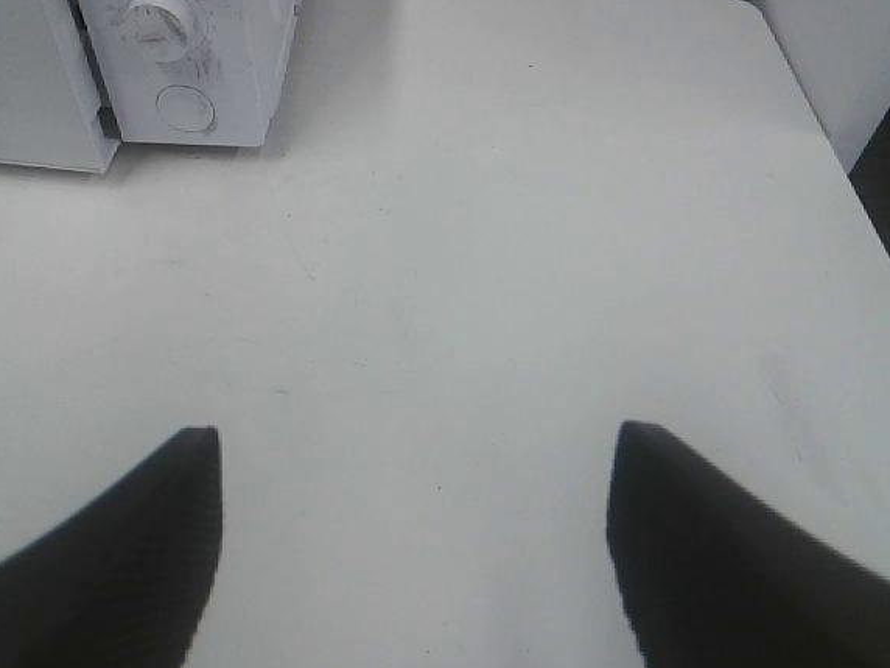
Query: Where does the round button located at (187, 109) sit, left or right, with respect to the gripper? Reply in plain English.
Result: To bring the tool in line with the round button located at (187, 109), nudge it left.
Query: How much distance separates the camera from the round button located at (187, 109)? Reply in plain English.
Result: Seen from the camera, the round button located at (187, 109) lies at a depth of 49.2cm.
